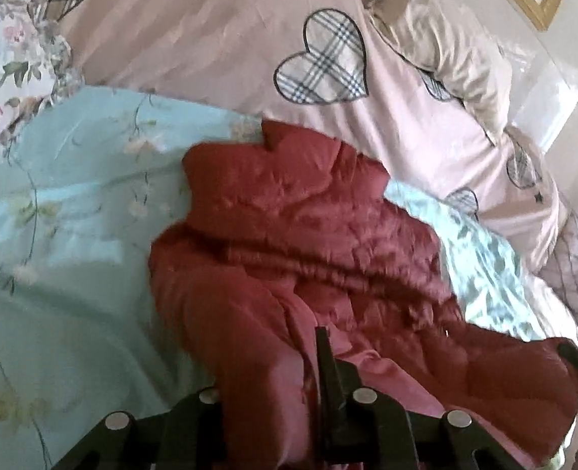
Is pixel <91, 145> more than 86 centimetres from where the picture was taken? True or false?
false

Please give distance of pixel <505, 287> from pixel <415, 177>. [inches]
16.0 inches

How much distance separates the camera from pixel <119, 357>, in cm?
22.5 centimetres

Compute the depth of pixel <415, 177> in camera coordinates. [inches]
28.8 inches

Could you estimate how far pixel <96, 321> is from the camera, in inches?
9.3 inches

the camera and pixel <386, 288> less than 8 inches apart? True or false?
false

